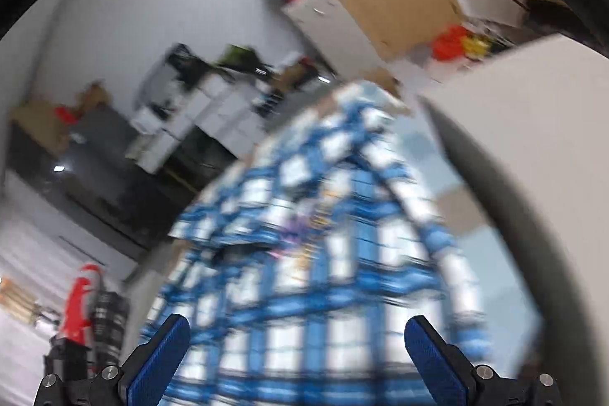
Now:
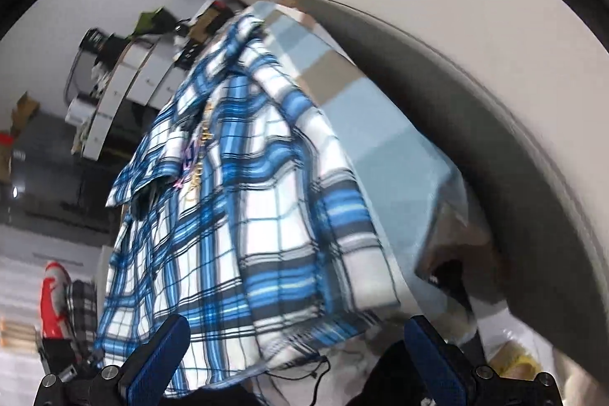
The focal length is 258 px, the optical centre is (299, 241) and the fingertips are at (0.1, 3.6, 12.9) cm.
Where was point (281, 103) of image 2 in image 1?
[421, 227]
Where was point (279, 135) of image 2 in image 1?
[414, 256]
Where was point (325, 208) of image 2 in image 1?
[458, 339]
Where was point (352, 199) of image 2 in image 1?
[482, 337]
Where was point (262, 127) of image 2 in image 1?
[393, 240]
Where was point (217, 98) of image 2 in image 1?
[344, 189]
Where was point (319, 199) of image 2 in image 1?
[453, 331]
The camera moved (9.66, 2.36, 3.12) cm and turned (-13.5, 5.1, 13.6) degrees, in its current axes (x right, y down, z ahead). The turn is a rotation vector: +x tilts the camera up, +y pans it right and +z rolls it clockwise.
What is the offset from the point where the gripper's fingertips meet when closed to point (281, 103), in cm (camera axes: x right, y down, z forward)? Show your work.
In image 1: (421, 227)
Lens distortion: too large to triangulate
Depth by eye ≈ 18.0 cm
Right of the camera ≈ -1.4 cm
Down from the camera ≈ -10.8 cm
From the fingertips = (right, down, depth) - fingertips = (-1.4, -10.8, 18.0) - (0.1, 3.6, 12.9) = (-1.5, -14.4, 5.1) cm
Would closing now pinch that exact spot? no
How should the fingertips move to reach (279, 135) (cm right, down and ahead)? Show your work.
In image 1: (414, 256)
Lens distortion: too large to triangulate
Depth by eye ≈ 17.9 cm
Right of the camera ≈ -1.5 cm
Down from the camera ≈ -7.9 cm
From the fingertips = (right, down, depth) - fingertips = (-1.5, -7.9, 17.9) - (0.1, 3.6, 12.9) = (-1.6, -11.5, 5.0) cm
Would closing now pinch that exact spot? no
